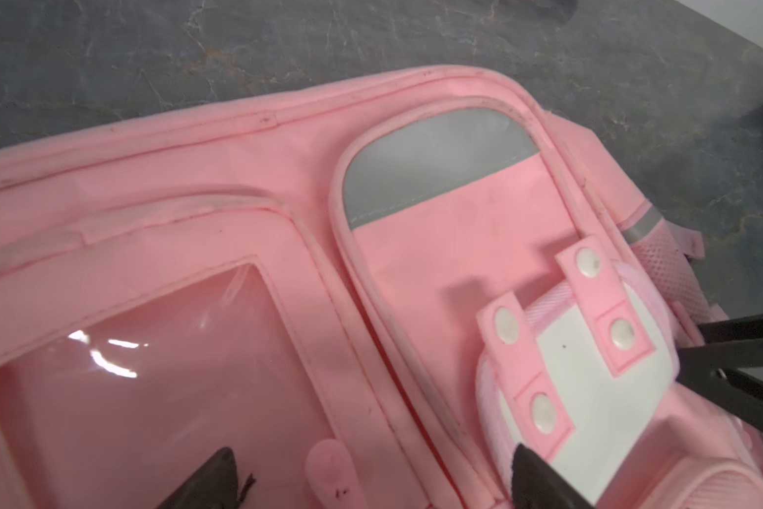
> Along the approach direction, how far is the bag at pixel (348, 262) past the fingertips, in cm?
around 4.7 cm
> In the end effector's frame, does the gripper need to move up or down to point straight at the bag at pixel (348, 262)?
up
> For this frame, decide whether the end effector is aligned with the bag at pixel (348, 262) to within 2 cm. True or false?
false
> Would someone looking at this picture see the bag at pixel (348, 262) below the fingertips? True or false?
false
